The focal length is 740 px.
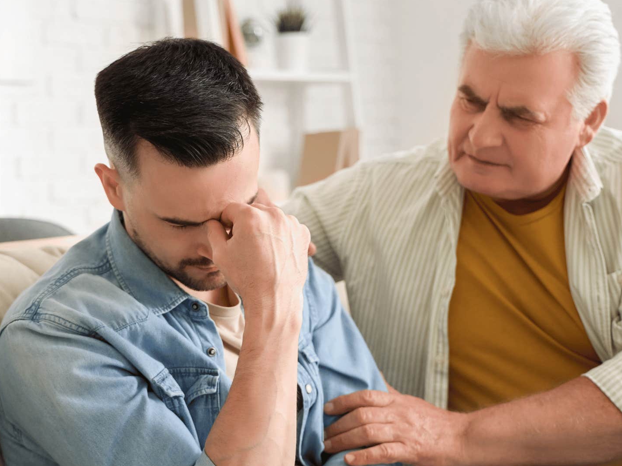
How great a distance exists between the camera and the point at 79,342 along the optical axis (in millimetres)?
956

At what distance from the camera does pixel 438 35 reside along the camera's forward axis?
3617 millimetres

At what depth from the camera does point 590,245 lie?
150 centimetres

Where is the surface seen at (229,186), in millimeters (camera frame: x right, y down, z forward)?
(-115, -66, 1034)

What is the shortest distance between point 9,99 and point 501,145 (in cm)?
173

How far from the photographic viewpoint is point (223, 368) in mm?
1118

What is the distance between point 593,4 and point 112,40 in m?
1.81

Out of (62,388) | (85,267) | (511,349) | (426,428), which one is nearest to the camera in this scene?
(62,388)

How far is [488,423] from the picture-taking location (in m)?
1.35

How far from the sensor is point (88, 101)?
266 centimetres

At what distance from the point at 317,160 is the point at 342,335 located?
1842 millimetres

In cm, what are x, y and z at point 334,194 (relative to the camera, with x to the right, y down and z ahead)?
(5, -9, 172)

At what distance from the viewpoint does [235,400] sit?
960mm

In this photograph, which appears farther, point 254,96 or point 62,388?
point 254,96

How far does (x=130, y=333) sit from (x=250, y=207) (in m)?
0.24

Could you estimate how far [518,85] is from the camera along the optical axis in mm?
1432

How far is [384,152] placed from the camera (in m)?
3.76

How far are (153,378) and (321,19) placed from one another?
2736 millimetres

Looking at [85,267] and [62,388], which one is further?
[85,267]

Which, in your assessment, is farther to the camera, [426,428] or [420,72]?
[420,72]

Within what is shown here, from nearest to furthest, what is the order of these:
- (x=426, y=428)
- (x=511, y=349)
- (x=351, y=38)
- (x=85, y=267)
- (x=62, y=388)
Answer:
(x=62, y=388) < (x=85, y=267) < (x=426, y=428) < (x=511, y=349) < (x=351, y=38)

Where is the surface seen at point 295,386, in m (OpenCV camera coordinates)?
(-0.02, 0.21, 1.00)

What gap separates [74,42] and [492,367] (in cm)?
187
